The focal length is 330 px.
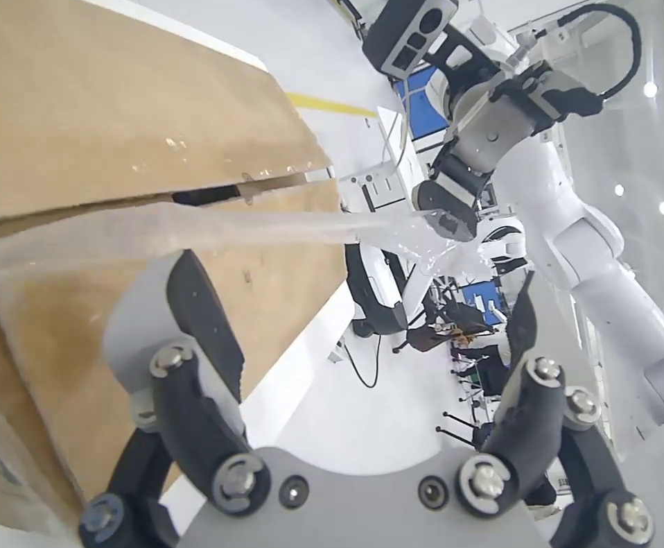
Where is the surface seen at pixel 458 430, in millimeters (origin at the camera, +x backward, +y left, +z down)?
(-3806, -1481, 1844)

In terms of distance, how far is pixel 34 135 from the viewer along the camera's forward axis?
11.9cm

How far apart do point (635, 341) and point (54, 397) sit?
23.86 inches

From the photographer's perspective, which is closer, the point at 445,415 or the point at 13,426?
the point at 13,426

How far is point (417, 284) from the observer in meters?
2.05

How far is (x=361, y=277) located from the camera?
190.7cm

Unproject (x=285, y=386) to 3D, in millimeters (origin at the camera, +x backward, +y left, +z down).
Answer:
(-522, 70, 172)

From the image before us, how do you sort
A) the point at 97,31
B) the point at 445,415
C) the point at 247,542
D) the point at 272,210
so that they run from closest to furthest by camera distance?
the point at 247,542, the point at 97,31, the point at 272,210, the point at 445,415

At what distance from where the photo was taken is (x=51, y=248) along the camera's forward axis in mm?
113

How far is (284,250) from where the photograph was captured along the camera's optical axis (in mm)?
282

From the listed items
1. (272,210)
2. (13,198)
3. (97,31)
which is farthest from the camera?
(272,210)

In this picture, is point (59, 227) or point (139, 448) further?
point (59, 227)

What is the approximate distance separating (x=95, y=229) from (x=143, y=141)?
0.193 feet

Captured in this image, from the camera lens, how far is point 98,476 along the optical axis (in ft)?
0.42

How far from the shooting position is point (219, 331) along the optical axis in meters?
0.10

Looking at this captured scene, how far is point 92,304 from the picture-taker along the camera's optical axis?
0.13 m

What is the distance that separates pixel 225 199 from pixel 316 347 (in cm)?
43.8

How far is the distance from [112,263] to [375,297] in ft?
6.04

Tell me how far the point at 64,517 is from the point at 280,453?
116mm

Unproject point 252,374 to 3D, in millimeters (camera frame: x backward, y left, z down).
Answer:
(-222, 51, 65)

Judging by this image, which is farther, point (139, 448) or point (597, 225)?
point (597, 225)

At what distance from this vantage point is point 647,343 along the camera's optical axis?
0.41 meters

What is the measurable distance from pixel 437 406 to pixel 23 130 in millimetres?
4038
